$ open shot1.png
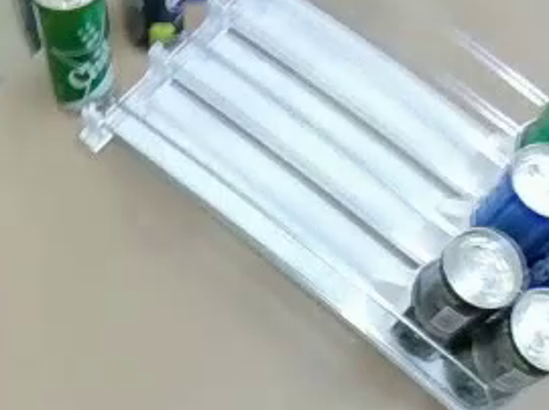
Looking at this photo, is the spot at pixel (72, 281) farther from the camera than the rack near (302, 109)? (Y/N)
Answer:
N
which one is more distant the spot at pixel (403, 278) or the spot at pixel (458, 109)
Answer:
spot at pixel (458, 109)
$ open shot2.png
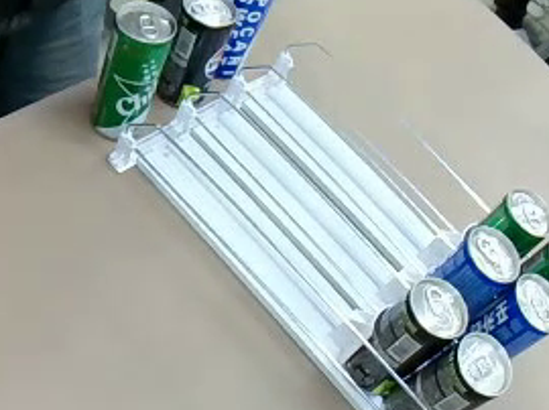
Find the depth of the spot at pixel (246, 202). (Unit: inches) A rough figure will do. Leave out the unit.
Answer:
27
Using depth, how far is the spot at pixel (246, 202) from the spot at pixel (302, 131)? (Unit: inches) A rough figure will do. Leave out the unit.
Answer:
5
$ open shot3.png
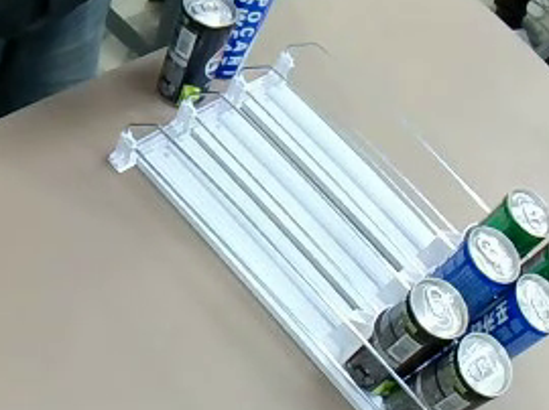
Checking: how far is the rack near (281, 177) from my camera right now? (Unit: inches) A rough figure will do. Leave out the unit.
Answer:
29
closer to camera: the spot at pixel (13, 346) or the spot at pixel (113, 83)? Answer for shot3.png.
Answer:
spot at pixel (13, 346)
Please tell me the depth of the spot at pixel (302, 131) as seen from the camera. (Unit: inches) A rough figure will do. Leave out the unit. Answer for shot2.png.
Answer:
31
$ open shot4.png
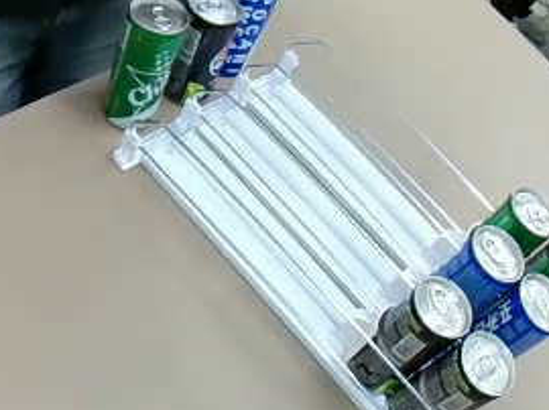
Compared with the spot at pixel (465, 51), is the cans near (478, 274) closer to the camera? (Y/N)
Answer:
Y
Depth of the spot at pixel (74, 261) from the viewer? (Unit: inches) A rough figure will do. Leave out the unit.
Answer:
23
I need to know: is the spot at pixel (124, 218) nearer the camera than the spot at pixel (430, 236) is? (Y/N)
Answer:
Y
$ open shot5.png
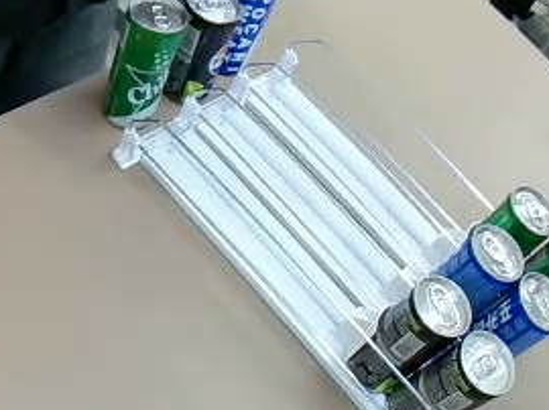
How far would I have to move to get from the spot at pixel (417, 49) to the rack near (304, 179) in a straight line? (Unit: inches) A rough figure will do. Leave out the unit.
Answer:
13
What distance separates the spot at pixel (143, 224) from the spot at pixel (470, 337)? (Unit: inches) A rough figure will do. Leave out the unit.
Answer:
12
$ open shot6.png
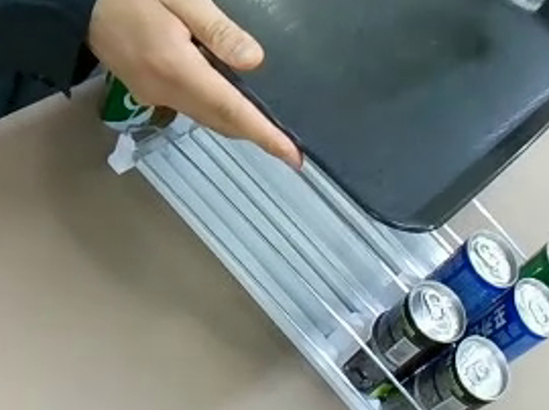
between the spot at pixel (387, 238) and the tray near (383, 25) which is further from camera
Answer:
spot at pixel (387, 238)
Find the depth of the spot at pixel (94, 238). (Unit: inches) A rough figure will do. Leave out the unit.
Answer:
24
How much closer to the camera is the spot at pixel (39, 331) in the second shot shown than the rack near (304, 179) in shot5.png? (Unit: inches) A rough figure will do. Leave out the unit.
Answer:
7
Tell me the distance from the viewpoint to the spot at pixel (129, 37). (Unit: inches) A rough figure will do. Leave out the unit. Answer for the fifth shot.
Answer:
24
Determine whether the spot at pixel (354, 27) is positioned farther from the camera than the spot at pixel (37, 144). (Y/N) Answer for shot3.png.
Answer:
Y
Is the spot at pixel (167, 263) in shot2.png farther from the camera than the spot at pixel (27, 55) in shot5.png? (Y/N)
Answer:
N
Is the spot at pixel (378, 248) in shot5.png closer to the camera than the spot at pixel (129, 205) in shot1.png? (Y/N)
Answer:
N
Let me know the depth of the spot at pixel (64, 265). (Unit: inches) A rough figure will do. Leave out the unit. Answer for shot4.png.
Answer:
23
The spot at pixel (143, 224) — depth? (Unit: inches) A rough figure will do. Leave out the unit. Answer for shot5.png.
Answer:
25
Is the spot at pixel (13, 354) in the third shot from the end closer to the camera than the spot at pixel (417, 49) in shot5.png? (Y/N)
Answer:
Y
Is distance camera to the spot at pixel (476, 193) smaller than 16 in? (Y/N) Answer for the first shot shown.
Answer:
N
